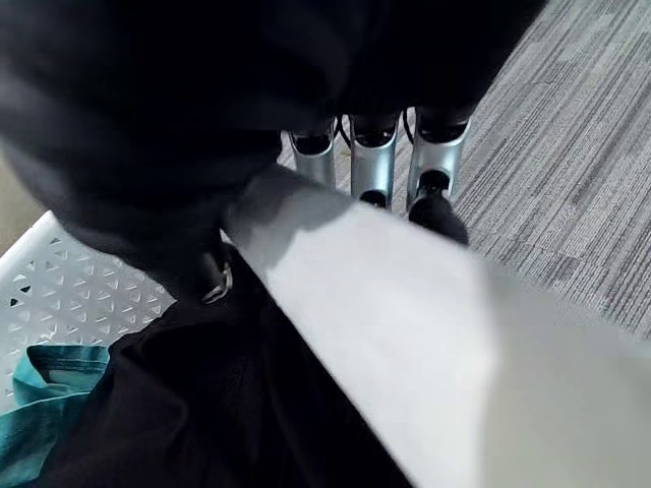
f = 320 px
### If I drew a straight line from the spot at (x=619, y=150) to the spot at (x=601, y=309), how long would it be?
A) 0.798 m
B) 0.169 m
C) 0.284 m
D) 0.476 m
C

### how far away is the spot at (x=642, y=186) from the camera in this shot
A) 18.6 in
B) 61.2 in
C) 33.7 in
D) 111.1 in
A

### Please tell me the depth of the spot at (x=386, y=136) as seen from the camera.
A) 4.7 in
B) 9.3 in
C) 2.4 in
A

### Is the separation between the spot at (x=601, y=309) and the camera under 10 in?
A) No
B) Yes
A

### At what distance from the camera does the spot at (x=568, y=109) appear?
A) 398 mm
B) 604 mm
B

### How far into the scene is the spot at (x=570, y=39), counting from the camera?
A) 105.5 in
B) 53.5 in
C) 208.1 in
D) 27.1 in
D

